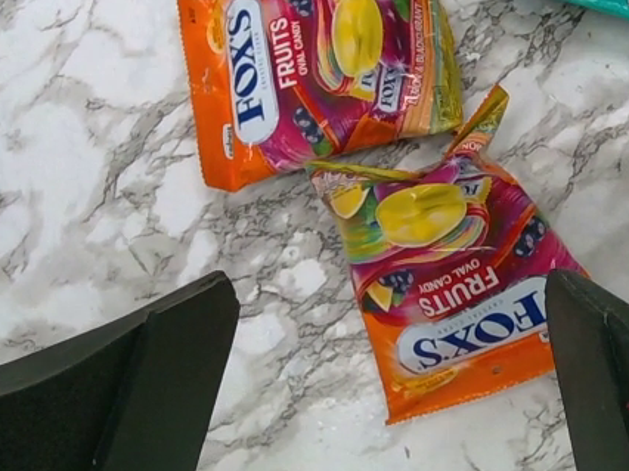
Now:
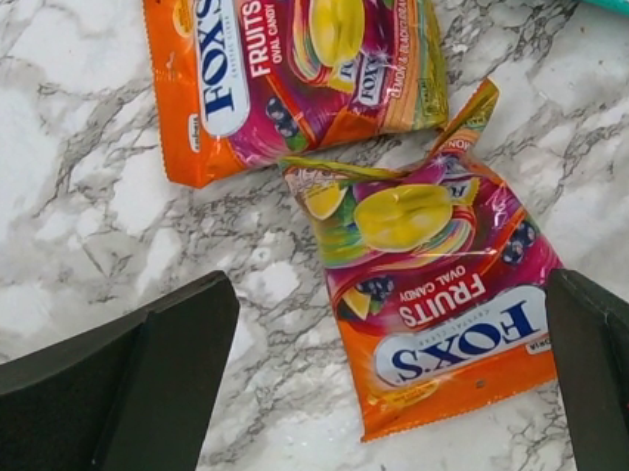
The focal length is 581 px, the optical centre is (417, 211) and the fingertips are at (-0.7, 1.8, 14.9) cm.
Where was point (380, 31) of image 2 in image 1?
[397, 43]
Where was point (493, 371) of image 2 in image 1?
[508, 358]
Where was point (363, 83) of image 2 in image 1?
[383, 91]
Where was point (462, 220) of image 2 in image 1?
[476, 217]
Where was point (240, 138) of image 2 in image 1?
[270, 145]
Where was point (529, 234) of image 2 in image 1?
[539, 228]
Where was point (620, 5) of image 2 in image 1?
[625, 11]
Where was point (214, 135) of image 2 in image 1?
[247, 142]
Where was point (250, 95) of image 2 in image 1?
[278, 105]
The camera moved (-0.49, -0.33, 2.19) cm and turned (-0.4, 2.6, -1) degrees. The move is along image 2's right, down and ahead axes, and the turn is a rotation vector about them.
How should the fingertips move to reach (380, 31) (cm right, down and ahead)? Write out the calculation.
Match in image 1: (397, 43)
Lens distortion: small
Corrected for the turn = (397, 43) rotated by (0.4, -2.6, 1) degrees = (373, 38)
Parallax in x = 373 − 380 = -7 px, too small to triangulate
Estimated depth ≈ 31.4 cm
Right of the camera = (x − centre x) × depth ÷ focal length = (380 − 417) × 31.4 ÷ 581 = -2.0 cm
Down from the camera = (y − centre y) × depth ÷ focal length = (31 − 211) × 31.4 ÷ 581 = -9.7 cm
Offset = (right, down, depth) − fingertips = (-2.0, -9.7, 31.4) − (-0.7, 1.8, 14.9) = (-1.3, -11.5, 16.5) cm
Between the fingers? no
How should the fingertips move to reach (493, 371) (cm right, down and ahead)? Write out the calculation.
Match in image 1: (508, 358)
Lens distortion: small
Corrected for the turn = (508, 358) rotated by (0.4, -2.6, 1) degrees = (479, 354)
Parallax in y = 354 − 371 = -17 px
Pixels from centre = 354 − 211 = 143 px
Depth = (focal length × move down − pixels from centre × move ahead) ÷ parallax = (581 × (-0.33) − 143 × 2.19) ÷ (-17) = (-191.73 − 313.17) ÷ (-17) = -504.9 ÷ (-17) = 29.7 cm
Right of the camera = (x − centre x) × depth ÷ focal length = (493 − 417) × 29.7 ÷ 581 = 3.9 cm
Down from the camera = (y − centre y) × depth ÷ focal length = (371 − 211) × 29.7 ÷ 581 = 8.2 cm
Offset = (right, down, depth) − fingertips = (3.9, 8.2, 29.7) − (-0.7, 1.8, 14.9) = (4.6, 6.4, 14.8) cm
Between the fingers? no
